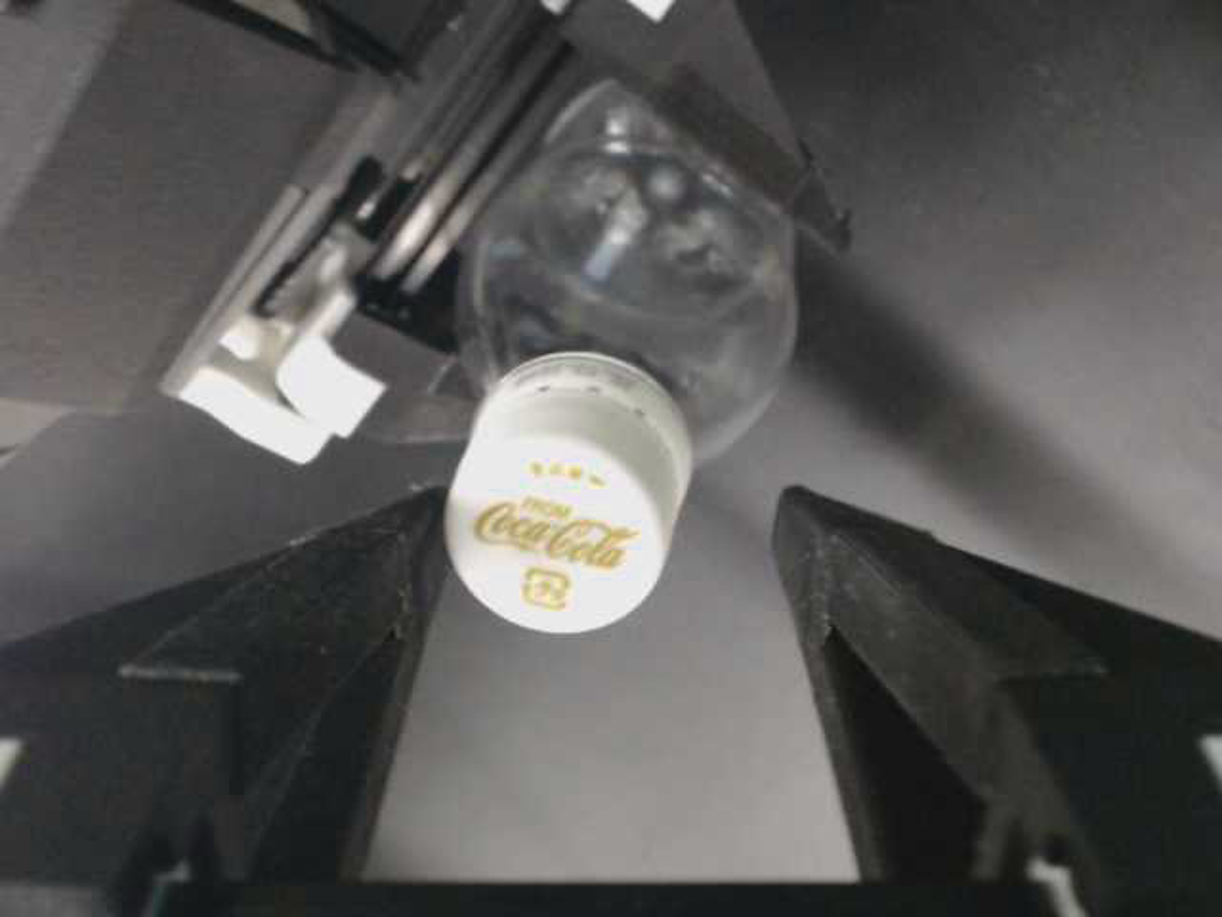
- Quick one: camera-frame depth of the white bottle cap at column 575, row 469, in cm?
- 16.6 centimetres
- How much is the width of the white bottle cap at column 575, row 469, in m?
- 0.031 metres
